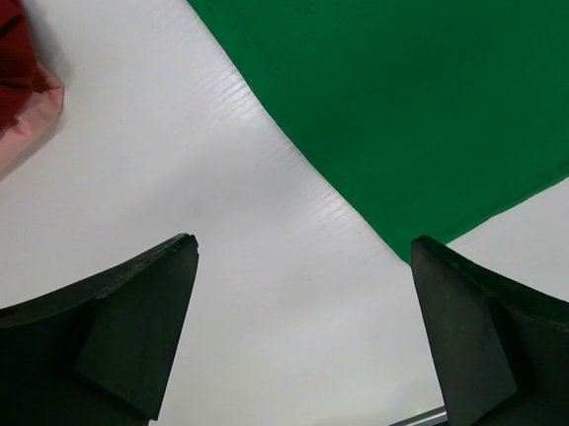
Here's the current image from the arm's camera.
### Would lifting the green cloth at (445,83) straight up in the picture leave it on the right side of the image?
yes

### If something struck the green cloth at (445,83) on its left as seen in the photo, would the green cloth at (445,83) move toward the edge or the middle of the frame?
the edge

